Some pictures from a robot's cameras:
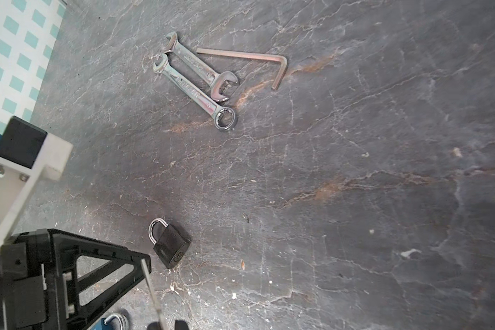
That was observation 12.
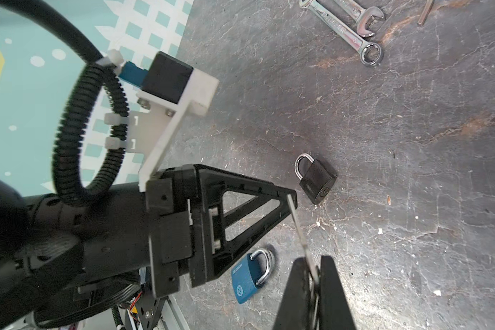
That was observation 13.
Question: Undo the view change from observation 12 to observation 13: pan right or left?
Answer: right

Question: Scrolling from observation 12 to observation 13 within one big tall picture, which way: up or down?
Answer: down

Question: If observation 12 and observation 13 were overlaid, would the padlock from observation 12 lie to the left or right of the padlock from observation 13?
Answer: left

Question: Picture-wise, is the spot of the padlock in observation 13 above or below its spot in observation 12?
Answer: above

